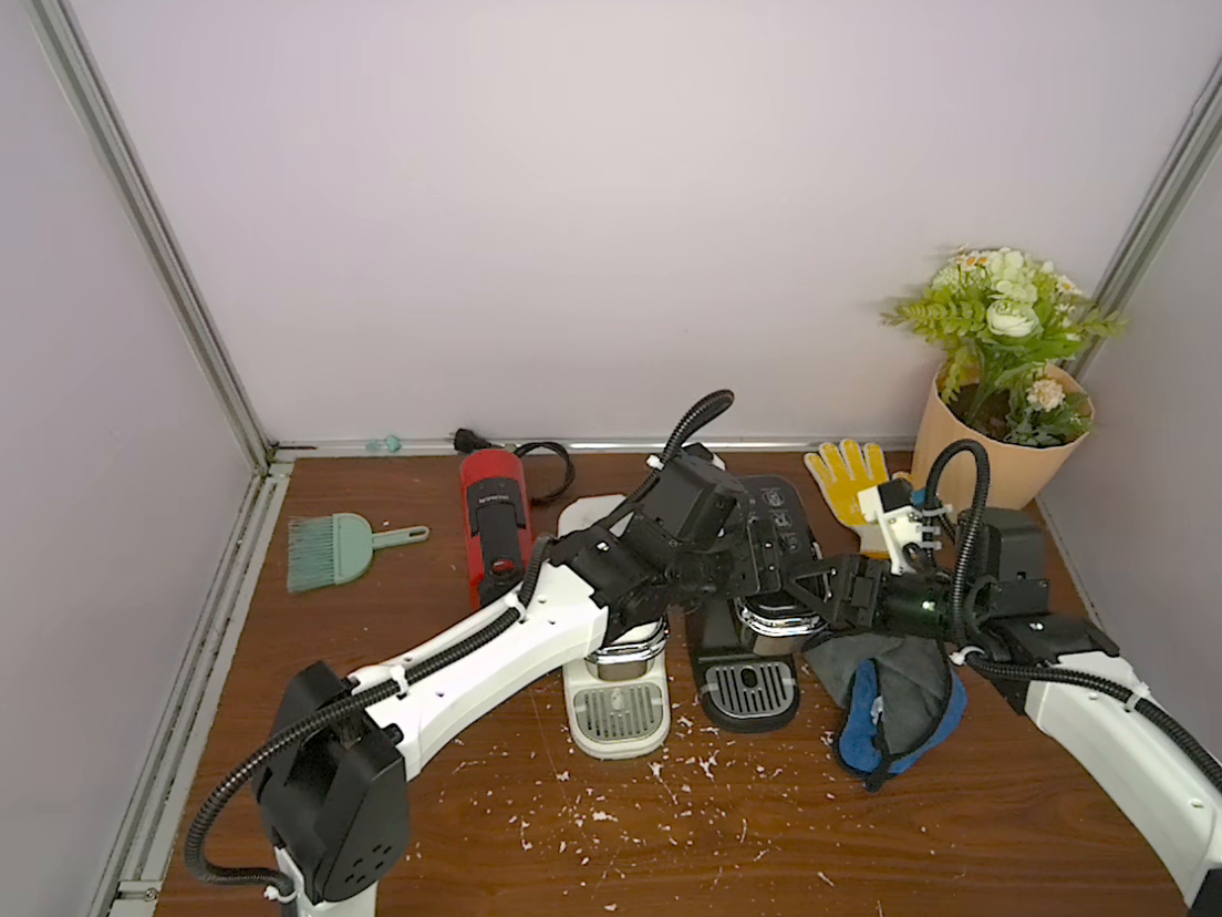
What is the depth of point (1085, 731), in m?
0.54
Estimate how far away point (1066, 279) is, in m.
0.95
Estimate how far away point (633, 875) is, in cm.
83.7
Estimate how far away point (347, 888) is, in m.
0.49
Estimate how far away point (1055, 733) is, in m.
0.57
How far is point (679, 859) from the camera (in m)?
0.85
